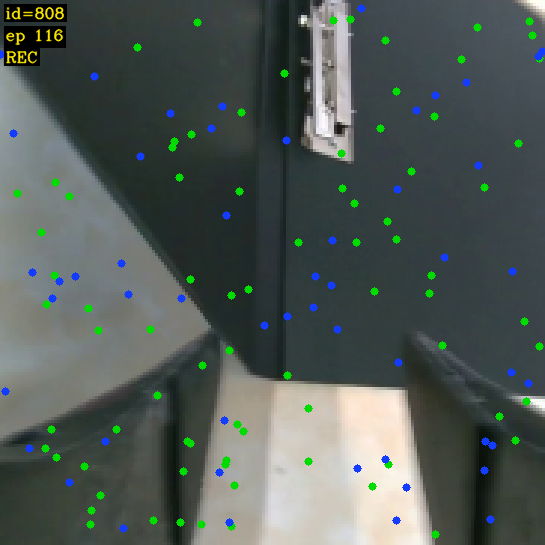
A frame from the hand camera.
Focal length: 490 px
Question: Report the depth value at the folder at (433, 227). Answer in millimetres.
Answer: 255 mm

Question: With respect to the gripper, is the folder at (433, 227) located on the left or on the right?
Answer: right

